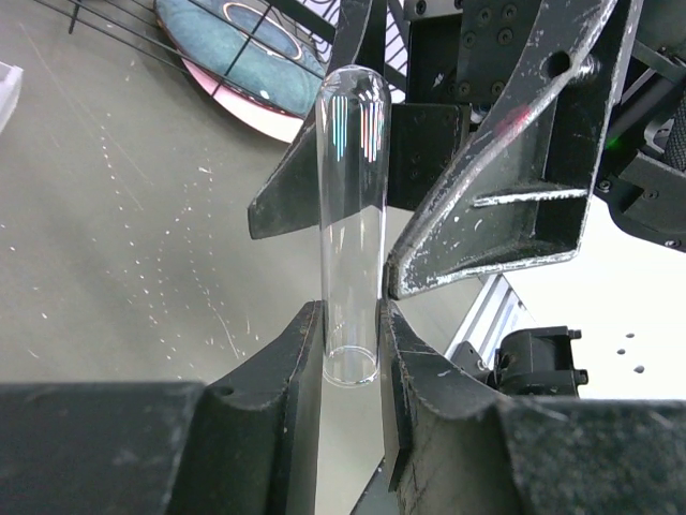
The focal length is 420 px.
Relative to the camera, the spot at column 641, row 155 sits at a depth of 20.3 cm.
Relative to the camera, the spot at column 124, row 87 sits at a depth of 37.3 cm.
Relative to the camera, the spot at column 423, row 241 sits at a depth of 11.4 cm.
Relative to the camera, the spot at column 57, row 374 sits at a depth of 24.8 cm.
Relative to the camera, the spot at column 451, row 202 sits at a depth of 11.7 cm.
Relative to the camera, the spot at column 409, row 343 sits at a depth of 10.2 cm.
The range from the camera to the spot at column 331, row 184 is 13.3 cm.
